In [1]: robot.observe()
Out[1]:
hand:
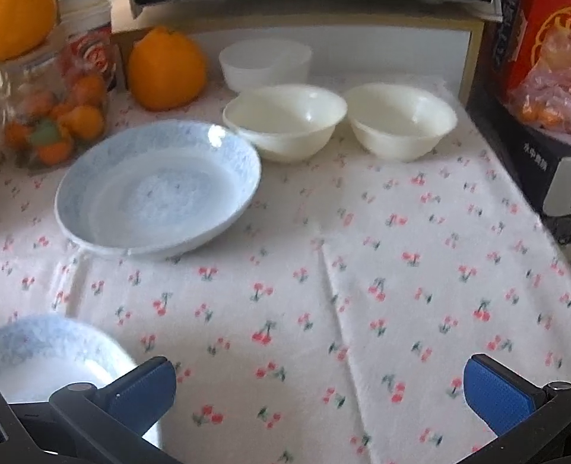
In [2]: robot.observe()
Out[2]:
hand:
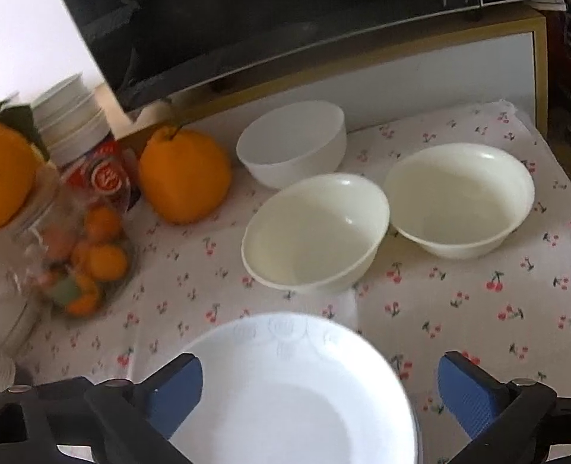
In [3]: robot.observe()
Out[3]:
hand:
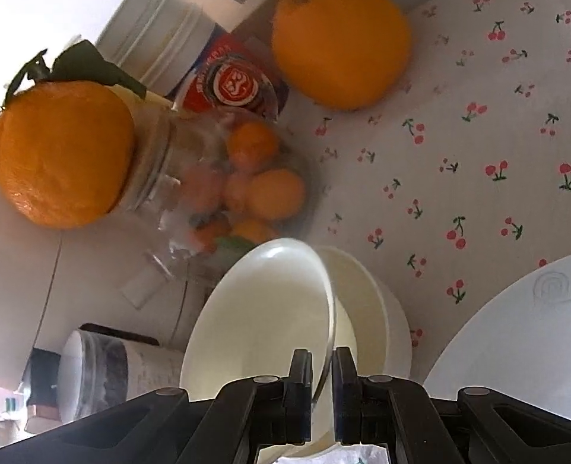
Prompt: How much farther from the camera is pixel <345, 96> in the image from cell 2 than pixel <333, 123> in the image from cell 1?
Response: 83mm

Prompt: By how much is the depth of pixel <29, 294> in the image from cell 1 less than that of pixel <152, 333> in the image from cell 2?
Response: 59mm

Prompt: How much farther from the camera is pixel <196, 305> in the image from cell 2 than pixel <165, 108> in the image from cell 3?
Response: 84mm

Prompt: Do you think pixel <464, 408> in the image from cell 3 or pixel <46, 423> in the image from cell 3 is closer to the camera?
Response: pixel <464, 408> in the image from cell 3

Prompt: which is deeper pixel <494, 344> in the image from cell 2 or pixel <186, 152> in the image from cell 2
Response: pixel <186, 152> in the image from cell 2

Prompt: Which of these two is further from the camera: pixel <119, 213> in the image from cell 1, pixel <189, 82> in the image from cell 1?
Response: pixel <189, 82> in the image from cell 1

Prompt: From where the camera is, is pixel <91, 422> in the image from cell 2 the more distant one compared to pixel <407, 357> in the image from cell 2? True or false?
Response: false

